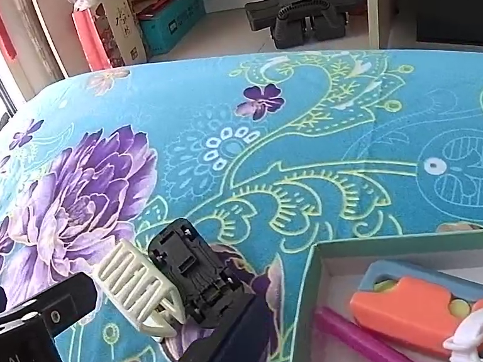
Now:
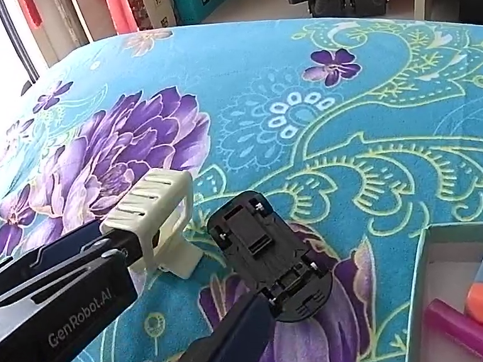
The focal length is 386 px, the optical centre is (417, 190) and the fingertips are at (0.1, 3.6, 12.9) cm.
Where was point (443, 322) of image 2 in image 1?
[331, 327]
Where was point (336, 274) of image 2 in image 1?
[252, 288]
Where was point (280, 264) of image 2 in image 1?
[203, 280]
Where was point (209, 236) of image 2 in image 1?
[149, 258]
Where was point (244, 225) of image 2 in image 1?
[176, 248]
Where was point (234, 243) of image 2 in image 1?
[168, 263]
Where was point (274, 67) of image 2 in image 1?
[212, 104]
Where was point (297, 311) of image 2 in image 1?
[215, 319]
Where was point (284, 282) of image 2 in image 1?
[206, 295]
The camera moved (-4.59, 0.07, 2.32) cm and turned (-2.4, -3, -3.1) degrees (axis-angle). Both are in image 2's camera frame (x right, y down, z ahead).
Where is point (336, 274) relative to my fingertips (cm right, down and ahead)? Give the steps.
In image 1: (252, 288)
Lens distortion: too large to triangulate
Depth by eye ≈ 18.5 cm
Right of the camera ≈ -4.0 cm
Down from the camera ≈ 4.2 cm
Offset = (right, down, depth) - fingertips = (-4.0, 4.2, 18.5) - (0.1, 3.6, 12.9) = (-4.1, 0.6, 5.6) cm
Between the fingers? no
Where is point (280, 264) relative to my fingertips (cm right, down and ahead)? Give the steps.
In image 1: (203, 280)
Lens distortion: too large to triangulate
Depth by eye ≈ 16.4 cm
Right of the camera ≈ -6.2 cm
Down from the camera ≈ 3.3 cm
Offset = (right, down, depth) - fingertips = (-6.2, 3.3, 16.4) - (0.1, 3.6, 12.9) = (-6.3, -0.3, 3.5) cm
Between the fingers? no
